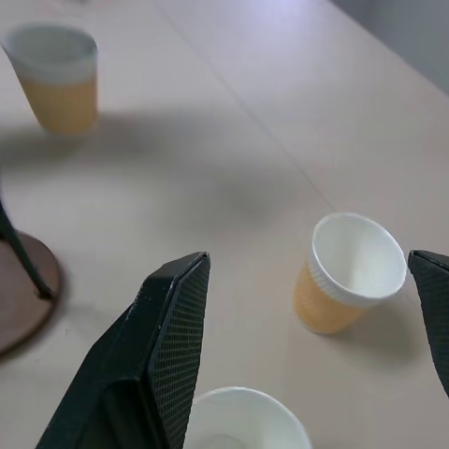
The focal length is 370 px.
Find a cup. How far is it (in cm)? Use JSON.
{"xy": [353, 270], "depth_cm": 30.5}
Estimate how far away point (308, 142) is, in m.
0.467
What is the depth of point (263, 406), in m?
0.198
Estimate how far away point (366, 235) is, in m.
0.300
